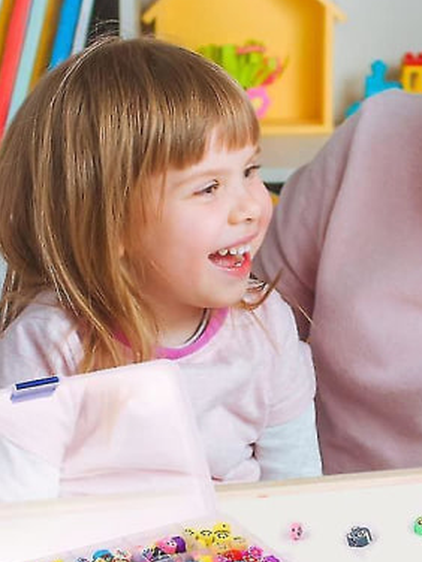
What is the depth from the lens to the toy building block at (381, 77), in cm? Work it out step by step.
Opposite edges: (363, 95), (401, 85)
Physical size across the line of sight ≈ 6.9 cm
Size in pixels = sqrt((401 - 363)^2 + (95 - 85)^2) = 39 px
Focal length ≈ 1330 px
Distance from the camera = focal length * physical size / size in pixels = 1330 * 6.9 / 39 = 235.3 cm
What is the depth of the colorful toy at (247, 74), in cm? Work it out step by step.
Opposite edges: (201, 46), (264, 116)
Physical size across the line of sight ≈ 16.1 cm
Size in pixels = sqrt((264 - 201)^2 + (116 - 46)^2) = 94 px
Distance from the camera = focal length * physical size / size in pixels = 1330 * 16.1 / 94 = 227.8 cm
